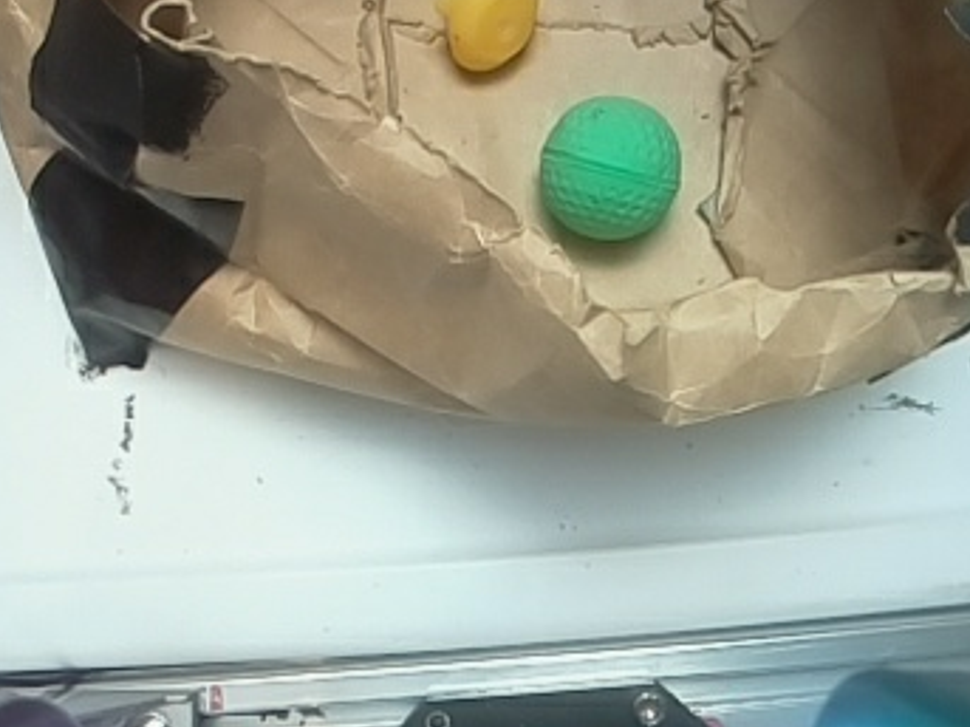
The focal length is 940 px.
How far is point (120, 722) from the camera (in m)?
0.282
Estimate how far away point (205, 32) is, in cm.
28.8
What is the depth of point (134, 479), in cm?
28.4
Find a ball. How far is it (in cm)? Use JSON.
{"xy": [609, 165], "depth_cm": 26.2}
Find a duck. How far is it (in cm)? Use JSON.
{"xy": [490, 12], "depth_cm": 27.5}
